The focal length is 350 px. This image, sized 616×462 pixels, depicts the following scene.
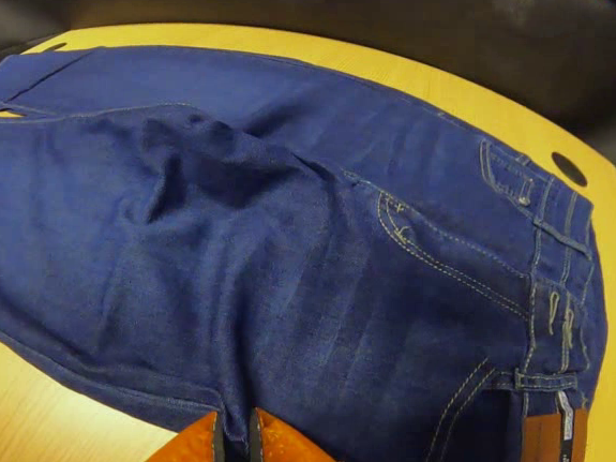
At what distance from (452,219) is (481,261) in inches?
1.43

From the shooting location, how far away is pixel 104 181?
0.199m

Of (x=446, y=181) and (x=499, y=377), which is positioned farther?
(x=446, y=181)

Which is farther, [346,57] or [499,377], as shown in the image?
[346,57]

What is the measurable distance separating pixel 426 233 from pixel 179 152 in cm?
16.3

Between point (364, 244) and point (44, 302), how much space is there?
0.190 m

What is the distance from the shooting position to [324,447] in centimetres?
12.2

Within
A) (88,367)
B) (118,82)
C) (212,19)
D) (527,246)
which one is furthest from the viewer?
(212,19)

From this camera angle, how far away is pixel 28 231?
177 mm

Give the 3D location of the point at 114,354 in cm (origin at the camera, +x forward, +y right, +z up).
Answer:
(14.0, -9.5, -6.9)

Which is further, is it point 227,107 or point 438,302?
point 227,107

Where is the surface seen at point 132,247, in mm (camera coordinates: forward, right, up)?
(170, -96, -8)

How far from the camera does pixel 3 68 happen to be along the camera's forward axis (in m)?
0.362

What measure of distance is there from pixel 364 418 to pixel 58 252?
204mm

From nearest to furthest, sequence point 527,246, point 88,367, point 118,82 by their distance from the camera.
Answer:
point 88,367, point 527,246, point 118,82

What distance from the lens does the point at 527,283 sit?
18.6 centimetres

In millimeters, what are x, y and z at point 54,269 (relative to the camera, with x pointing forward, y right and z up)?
(164, -152, -22)

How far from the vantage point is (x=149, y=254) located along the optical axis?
0.169 meters

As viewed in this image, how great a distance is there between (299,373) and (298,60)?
336 mm

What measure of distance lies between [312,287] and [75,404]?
5.71 inches

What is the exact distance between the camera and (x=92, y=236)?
0.177 m

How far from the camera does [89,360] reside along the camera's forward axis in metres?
0.136

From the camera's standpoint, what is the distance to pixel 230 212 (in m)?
0.191
